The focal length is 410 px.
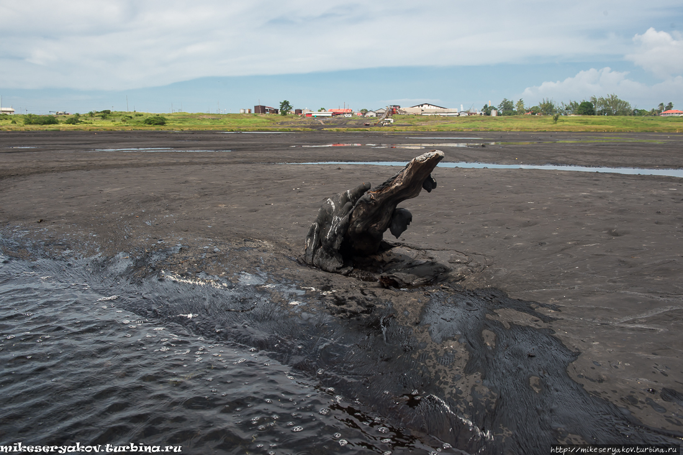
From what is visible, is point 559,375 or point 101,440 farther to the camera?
point 559,375

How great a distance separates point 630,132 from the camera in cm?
5600

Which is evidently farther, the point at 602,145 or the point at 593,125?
the point at 593,125

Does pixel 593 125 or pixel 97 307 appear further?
pixel 593 125

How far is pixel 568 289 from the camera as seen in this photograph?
19.1 ft

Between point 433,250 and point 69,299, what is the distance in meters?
5.94

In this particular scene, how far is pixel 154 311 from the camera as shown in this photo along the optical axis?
18.9 feet

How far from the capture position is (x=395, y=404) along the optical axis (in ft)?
12.6

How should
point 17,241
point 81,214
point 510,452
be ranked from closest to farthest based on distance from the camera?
point 510,452
point 17,241
point 81,214

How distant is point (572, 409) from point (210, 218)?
8.59 metres

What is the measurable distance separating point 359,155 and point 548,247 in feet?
62.9

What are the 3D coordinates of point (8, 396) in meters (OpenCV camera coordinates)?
(-3.12, 1.58, 3.88)

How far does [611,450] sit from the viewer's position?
125 inches

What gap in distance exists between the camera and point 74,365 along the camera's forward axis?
4398 mm

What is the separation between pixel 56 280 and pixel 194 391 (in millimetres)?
4337

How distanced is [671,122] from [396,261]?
8981 cm

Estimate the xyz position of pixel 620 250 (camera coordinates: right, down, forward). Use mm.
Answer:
(4881, 396, 7242)

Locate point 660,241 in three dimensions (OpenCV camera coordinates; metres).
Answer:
(5.95, 0.26, 7.71)

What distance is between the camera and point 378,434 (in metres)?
3.48

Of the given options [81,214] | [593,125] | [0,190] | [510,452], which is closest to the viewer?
[510,452]

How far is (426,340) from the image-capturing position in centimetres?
473

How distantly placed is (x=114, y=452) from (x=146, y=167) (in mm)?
18208

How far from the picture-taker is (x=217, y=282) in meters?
6.55
